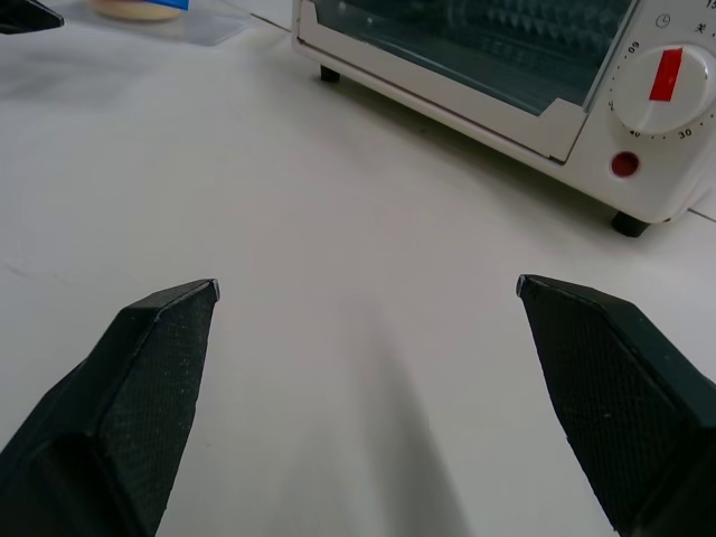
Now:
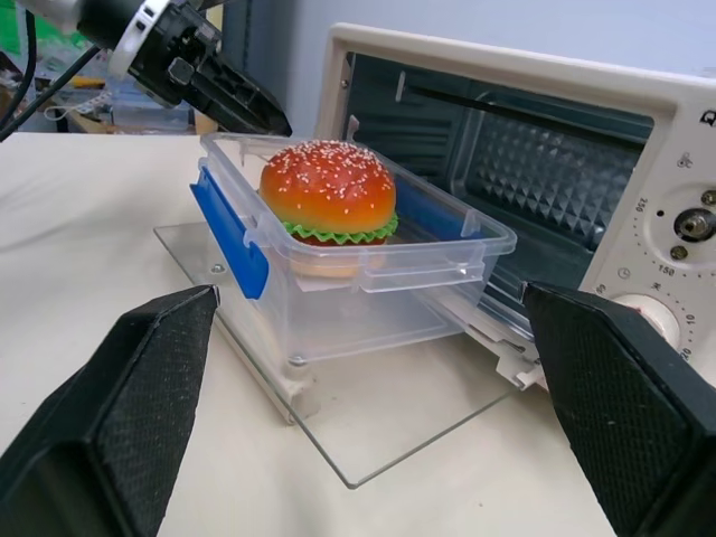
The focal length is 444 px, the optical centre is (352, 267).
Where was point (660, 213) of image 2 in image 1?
out of view
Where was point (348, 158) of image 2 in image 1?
out of view
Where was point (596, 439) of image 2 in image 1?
on the gripper
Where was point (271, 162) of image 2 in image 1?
out of view
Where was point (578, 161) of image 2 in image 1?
out of view
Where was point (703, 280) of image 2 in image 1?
out of view
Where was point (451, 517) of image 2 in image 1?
[458, 289]
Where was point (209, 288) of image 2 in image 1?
on the gripper
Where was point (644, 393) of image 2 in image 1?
on the gripper
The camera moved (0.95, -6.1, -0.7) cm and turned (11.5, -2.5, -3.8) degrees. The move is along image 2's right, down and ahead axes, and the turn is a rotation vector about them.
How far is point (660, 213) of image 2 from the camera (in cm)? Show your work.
Same point in image 1: out of view, so can't triangulate
Estimated depth: about 21.4 cm
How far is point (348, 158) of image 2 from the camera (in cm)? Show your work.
Same point in image 1: out of view, so can't triangulate
Estimated depth: about 27.8 cm
